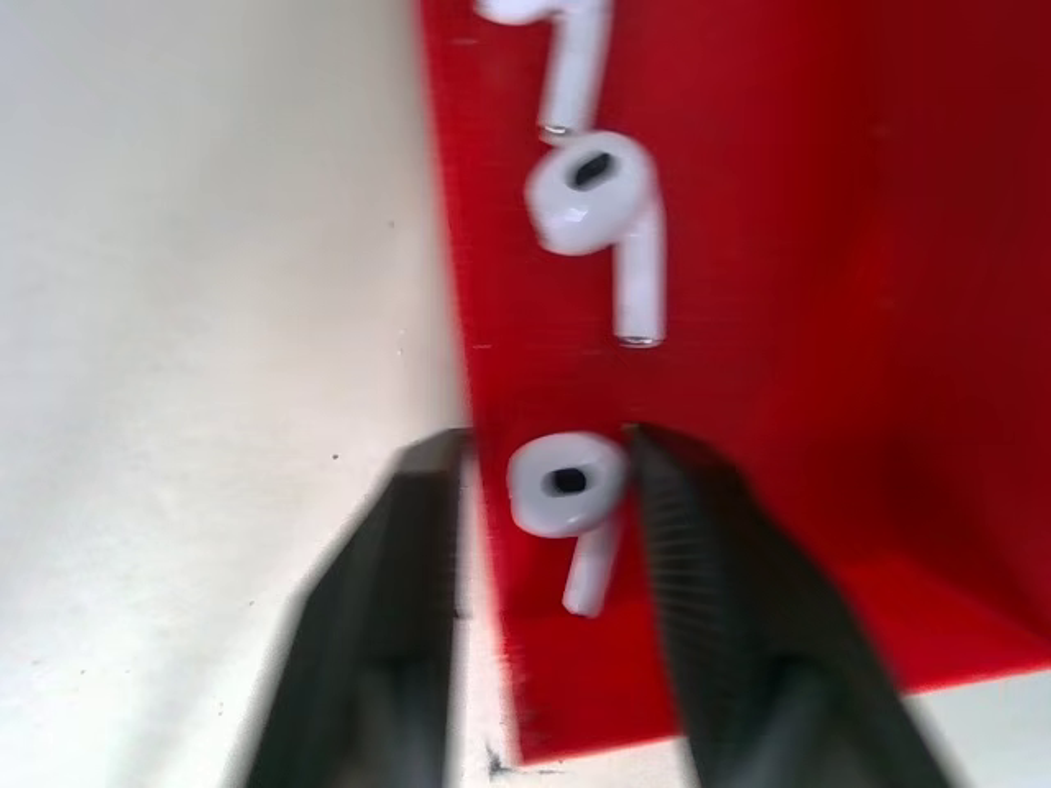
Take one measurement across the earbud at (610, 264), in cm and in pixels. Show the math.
Real span: about 3.2 cm
Edges: (578, 137), (630, 344)
Apparent span = sqrt((630 - 578)^2 + (344 - 137)^2) = 213 px
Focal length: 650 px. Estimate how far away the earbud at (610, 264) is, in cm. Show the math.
Depth = focal length * real span / apparent span = 650 * 3.2 / 213 = 9.8 cm
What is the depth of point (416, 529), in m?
0.07
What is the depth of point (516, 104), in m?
0.10
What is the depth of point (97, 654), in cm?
11.2
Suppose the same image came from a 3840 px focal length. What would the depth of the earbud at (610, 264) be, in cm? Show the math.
Depth = focal length * real span / apparent span = 3840 * 3.2 / 213 = 57.7 cm
